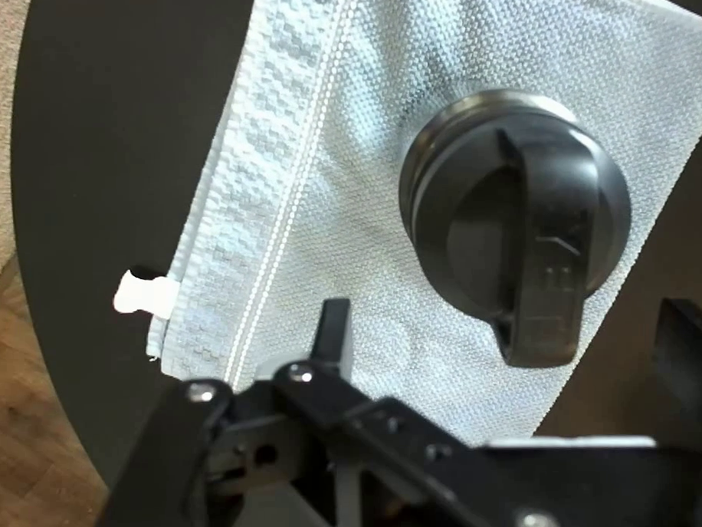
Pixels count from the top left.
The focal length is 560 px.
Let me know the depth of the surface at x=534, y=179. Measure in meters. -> 0.227m
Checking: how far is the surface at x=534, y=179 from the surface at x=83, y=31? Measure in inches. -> 13.6in
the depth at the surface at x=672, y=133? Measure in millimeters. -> 394mm
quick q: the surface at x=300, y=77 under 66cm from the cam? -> Yes
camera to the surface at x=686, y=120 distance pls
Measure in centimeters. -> 39.0cm
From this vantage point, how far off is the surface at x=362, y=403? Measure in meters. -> 0.100m
